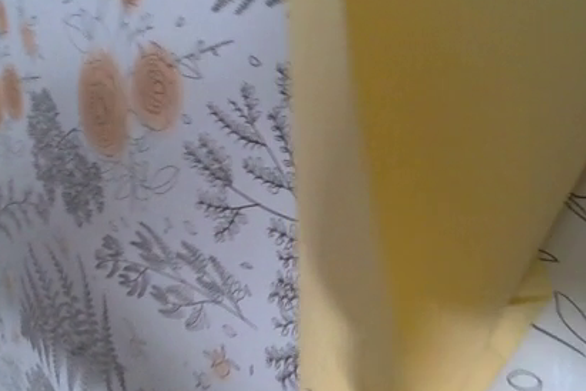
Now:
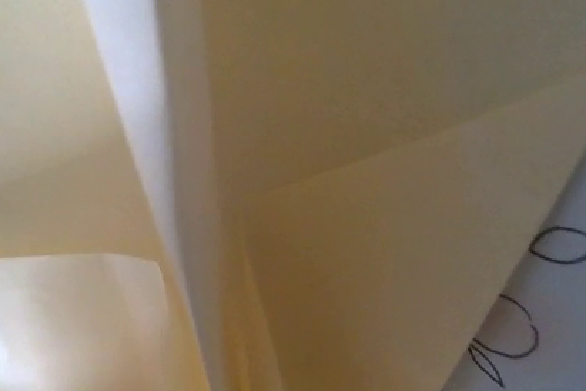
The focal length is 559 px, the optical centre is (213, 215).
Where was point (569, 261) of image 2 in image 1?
[527, 390]
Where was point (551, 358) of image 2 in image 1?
out of view
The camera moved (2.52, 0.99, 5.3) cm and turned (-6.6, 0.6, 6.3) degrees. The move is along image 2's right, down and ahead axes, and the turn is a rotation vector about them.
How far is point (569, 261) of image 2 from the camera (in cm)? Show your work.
Match in image 1: (527, 390)
Lens distortion: small
With the camera's turn undone = (527, 390) rotated by (6.6, -0.6, -6.3) degrees = (525, 287)
Shift in x = 525 - 569 = -44 px
Pixels from centre = 525 - 213 = 312 px
Depth = (focal length · move right - pixels from centre · move ahead) / shift = (559 · 2.52 - 312 · 5.3) / (-44) = (1408.68 - 1653.6) / (-44) = -244.92 / (-44) = 5.6 cm
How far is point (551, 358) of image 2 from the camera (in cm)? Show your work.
Match in image 1: out of view, so can't triangulate
Estimated depth ≈ 6.4 cm
